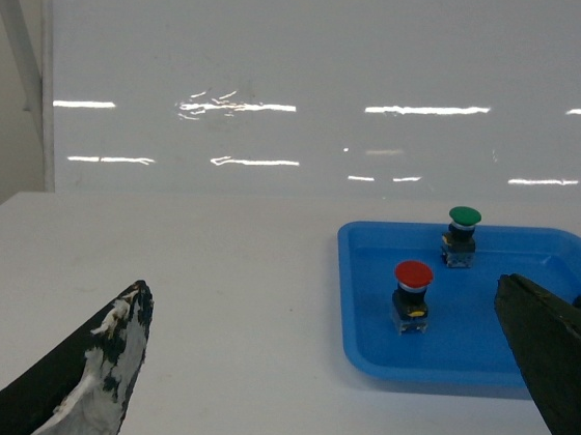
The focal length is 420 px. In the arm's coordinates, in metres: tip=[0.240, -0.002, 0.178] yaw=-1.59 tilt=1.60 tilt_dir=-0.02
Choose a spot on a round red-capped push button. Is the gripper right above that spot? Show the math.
Round red-capped push button: at (414, 274)
Spot straight below the gripper: below the image
Gap right in the image ≈ 0.119 m
Gap up in the image ≈ 0.258 m
Image right, in the arm's axes = (cos(yaw), sin(yaw)) = (cos(-1.59), sin(-1.59)) = (-0.019, -1.000)
Image up, in the arm's axes = (-sin(yaw), cos(yaw)) = (1.000, -0.019)
Move = gap right × image right + gap up × image up = 0.119 × (-0.019, -1.000) + 0.258 × (1.000, -0.019) = (0.256, -0.124) m
Target = tip + move = (0.240, -0.002) + (0.256, -0.124) = (0.496, -0.126) m
Distance to move = √(0.256² + (-0.124)²) = 0.284 m
Lined up (within 0.02 m)? 0.284 ≥ 0.02, so no
